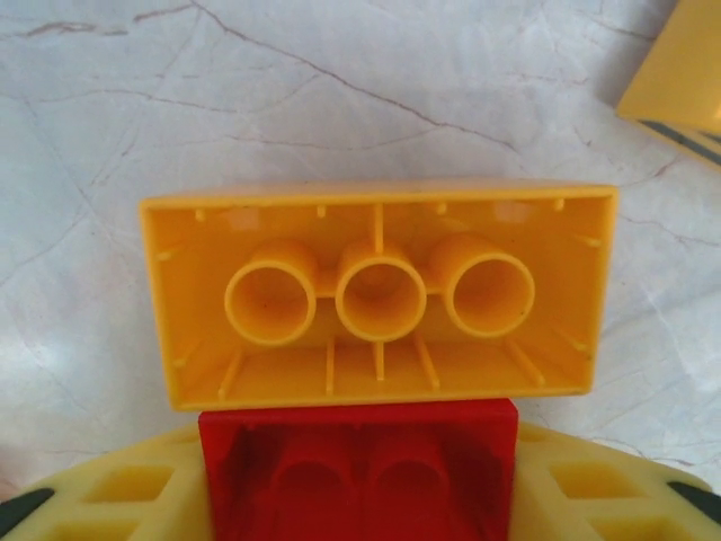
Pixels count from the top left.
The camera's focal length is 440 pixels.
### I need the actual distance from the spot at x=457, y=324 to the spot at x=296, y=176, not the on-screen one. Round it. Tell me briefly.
Close to 4 cm.

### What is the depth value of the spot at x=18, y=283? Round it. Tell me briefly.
8 cm, roughly.

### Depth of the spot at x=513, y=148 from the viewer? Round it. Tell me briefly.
About 8 cm.

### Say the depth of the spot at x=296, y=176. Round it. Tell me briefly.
8 cm from the camera.

